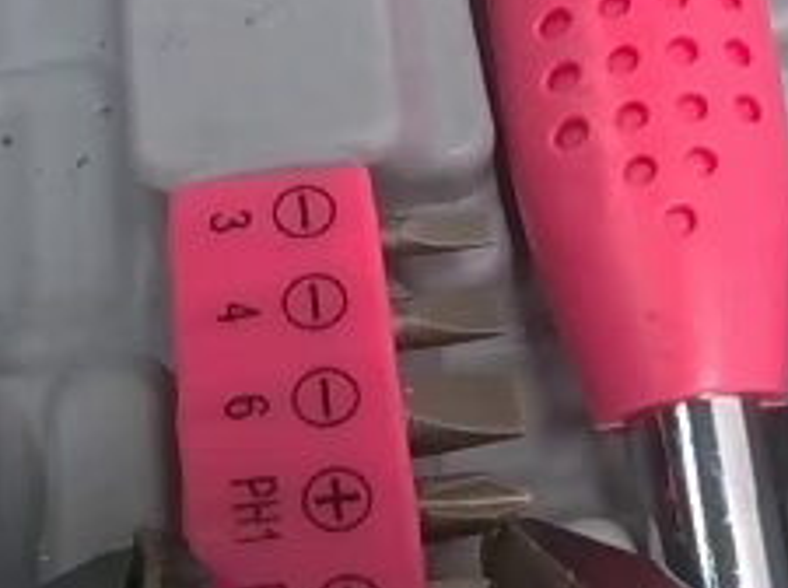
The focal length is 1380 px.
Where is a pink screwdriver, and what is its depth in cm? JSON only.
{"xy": [639, 78], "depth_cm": 10.5}
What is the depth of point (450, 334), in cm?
11.1
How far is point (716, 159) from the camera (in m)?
0.103
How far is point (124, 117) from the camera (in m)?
0.123
